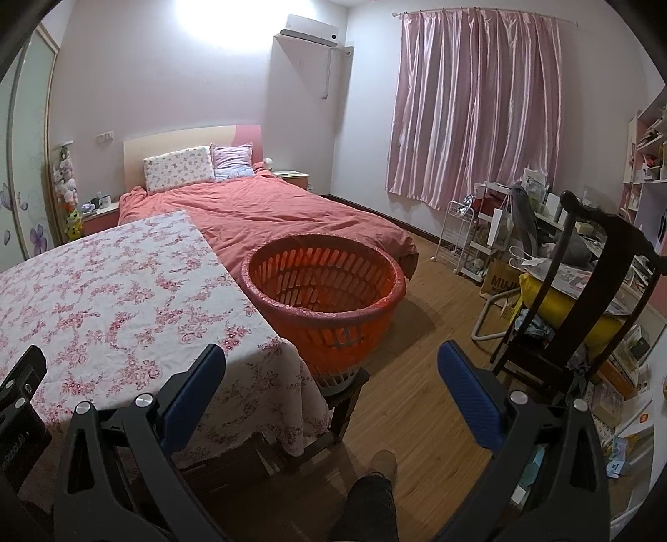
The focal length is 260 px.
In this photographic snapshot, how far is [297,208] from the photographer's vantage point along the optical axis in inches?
58.78

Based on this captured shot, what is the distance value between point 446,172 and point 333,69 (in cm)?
200.4

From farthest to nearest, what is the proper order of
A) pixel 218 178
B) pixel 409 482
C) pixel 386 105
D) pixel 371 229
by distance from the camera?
1. pixel 386 105
2. pixel 218 178
3. pixel 371 229
4. pixel 409 482

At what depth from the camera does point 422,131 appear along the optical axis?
83.73 inches

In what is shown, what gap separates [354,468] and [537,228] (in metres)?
1.297

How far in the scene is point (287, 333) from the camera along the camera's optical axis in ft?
1.094

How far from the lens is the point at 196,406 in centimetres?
7.6

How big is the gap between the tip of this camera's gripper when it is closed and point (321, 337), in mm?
205

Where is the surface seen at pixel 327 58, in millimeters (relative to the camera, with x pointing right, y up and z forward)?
(-76, 2644, 2383)

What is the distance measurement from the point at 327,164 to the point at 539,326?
3080 mm

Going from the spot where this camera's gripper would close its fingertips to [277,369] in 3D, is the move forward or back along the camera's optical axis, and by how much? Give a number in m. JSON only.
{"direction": "forward", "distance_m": 0.131}

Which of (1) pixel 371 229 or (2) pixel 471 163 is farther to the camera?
(2) pixel 471 163

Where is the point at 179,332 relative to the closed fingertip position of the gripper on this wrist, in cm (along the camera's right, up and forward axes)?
(-17.2, -3.1, 11.5)

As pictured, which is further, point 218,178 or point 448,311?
point 218,178

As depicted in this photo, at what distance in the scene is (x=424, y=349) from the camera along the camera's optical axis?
119.3cm

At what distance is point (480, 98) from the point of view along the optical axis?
5.055 ft

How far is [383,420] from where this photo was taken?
85.0cm

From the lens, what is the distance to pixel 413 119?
2145mm

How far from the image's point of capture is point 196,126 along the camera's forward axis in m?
1.931

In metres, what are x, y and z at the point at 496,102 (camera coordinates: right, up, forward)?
(1.362, 1.415, 1.467)

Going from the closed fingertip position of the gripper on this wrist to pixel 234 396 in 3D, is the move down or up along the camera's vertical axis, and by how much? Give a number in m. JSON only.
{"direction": "down", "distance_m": 0.097}

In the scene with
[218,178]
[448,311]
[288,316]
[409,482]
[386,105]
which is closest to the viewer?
[288,316]

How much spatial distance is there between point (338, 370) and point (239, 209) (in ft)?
4.422

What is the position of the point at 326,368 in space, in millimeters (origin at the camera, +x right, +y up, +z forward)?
(-10, -143, 362)

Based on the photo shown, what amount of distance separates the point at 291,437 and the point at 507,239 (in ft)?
5.827

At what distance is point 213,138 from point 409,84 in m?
2.037

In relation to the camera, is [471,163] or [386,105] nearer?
[471,163]
